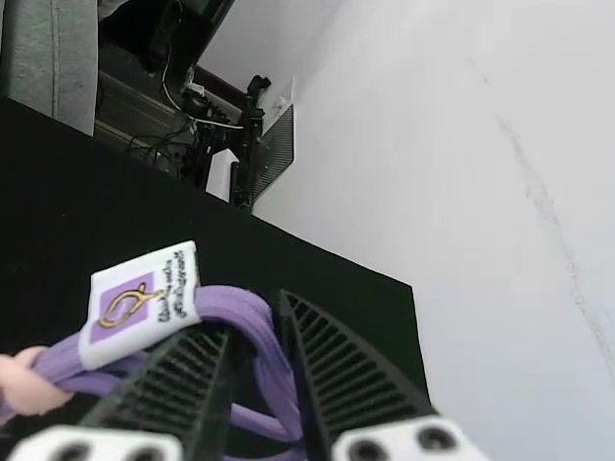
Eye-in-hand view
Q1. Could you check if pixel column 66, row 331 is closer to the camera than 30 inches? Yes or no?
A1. Yes.

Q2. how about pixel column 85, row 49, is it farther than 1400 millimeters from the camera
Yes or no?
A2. No.

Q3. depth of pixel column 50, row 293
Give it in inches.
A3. 14.3 inches.

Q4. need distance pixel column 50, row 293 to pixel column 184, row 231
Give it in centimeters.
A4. 14.1 centimeters.

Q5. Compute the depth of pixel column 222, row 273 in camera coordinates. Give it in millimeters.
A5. 473 millimeters.

